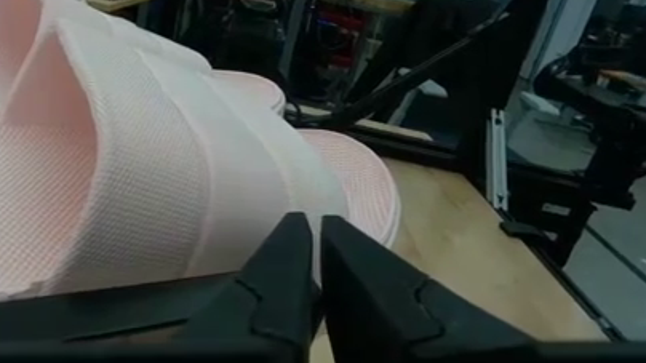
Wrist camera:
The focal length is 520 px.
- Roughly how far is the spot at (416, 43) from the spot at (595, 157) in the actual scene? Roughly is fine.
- 147 centimetres or so.
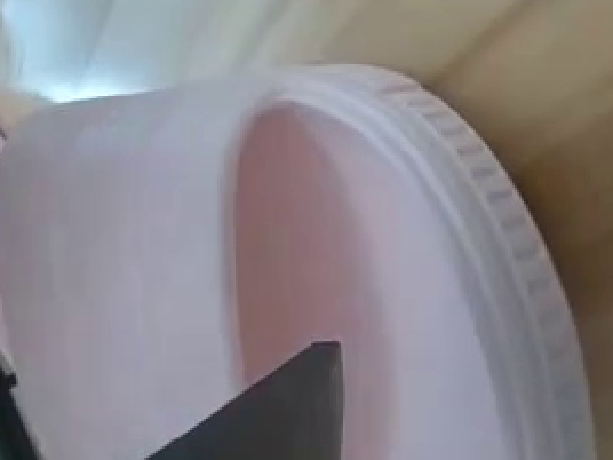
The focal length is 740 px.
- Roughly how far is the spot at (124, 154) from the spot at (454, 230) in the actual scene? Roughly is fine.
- 7 centimetres or so.
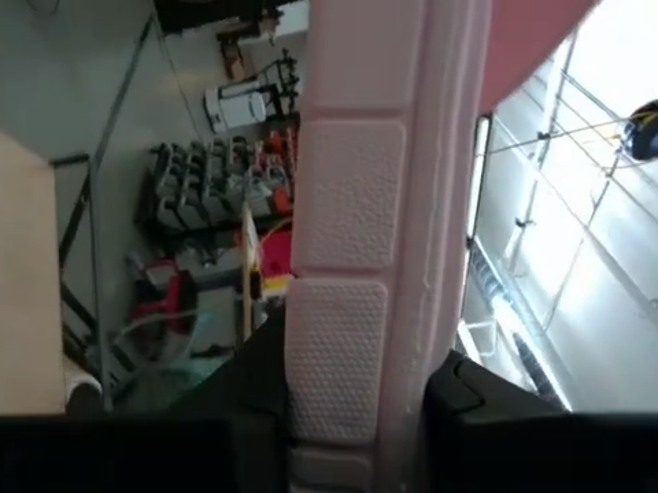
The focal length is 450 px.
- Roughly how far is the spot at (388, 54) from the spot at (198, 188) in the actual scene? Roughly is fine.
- 320 centimetres or so.
